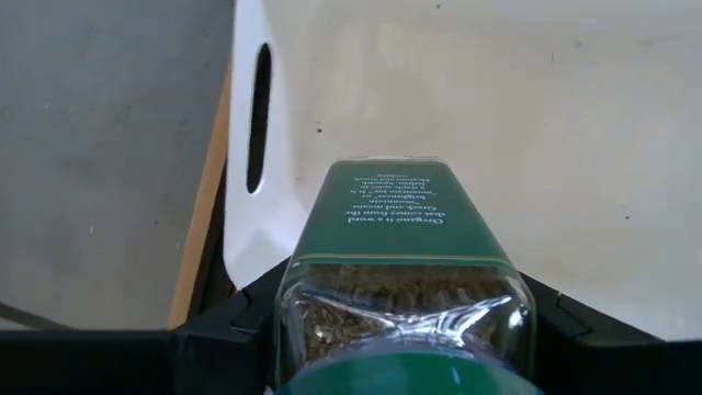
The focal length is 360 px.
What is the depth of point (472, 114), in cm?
18.5
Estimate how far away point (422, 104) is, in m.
0.19
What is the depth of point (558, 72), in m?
0.18
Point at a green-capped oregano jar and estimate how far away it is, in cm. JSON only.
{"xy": [403, 291], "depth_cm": 6.4}
